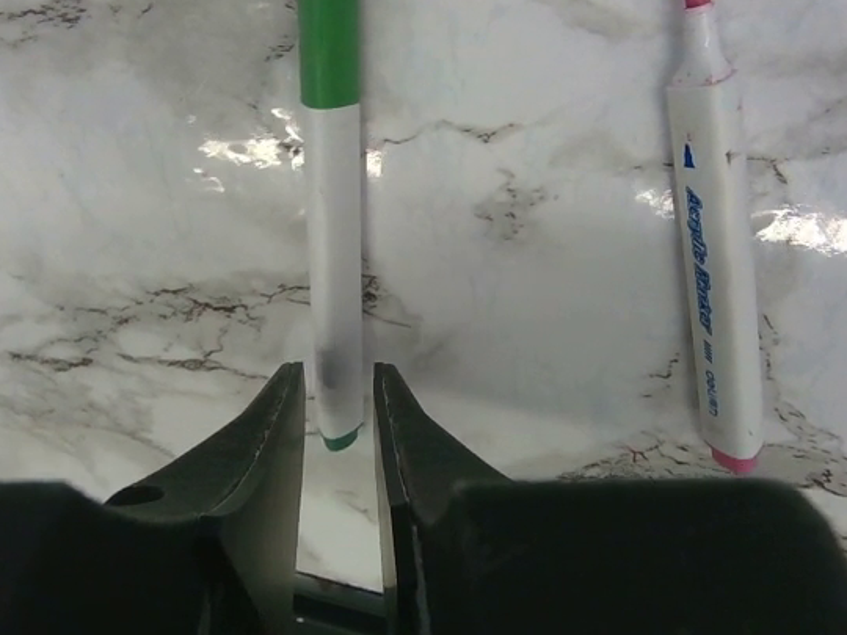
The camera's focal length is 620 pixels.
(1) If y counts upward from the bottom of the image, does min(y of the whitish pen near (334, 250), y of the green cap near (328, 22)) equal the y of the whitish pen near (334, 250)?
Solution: Yes
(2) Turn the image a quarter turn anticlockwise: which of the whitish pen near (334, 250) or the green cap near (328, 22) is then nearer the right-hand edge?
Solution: The whitish pen
